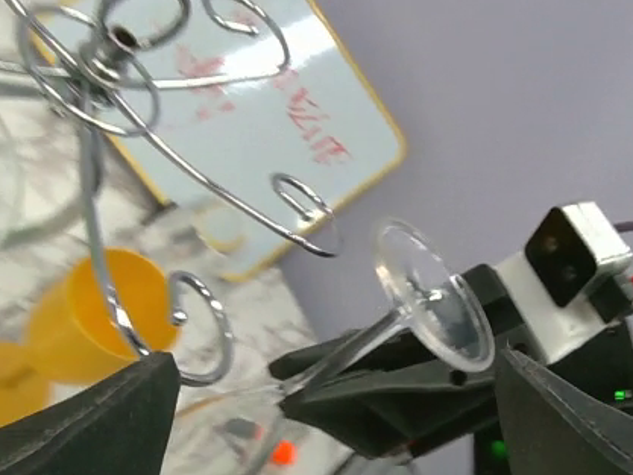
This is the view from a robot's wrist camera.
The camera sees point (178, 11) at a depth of 68.4 centimetres.
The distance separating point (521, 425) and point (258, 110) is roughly 62.3 centimetres.
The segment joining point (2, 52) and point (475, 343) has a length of 61.6 centimetres.
